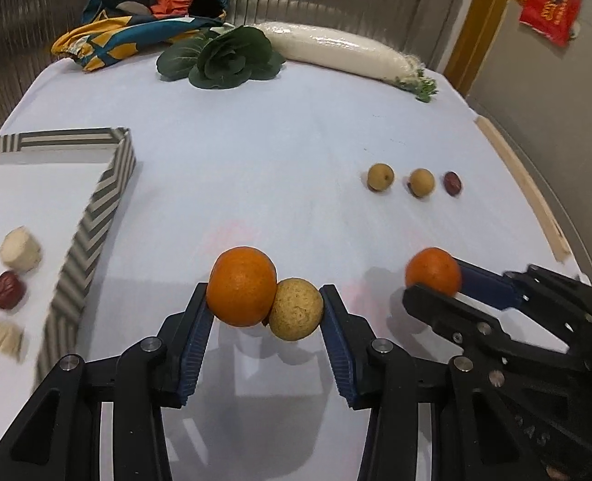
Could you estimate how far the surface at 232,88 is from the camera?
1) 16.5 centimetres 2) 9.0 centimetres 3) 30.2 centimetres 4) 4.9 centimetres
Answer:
3)
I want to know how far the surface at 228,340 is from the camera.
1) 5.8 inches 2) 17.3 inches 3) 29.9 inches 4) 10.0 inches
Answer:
1)
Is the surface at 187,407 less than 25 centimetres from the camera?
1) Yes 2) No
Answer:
1)
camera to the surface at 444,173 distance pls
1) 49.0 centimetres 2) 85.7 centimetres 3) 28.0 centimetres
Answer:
3)
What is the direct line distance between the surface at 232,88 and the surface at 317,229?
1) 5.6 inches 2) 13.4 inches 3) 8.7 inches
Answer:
3)
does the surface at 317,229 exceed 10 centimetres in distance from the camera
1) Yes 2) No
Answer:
1)
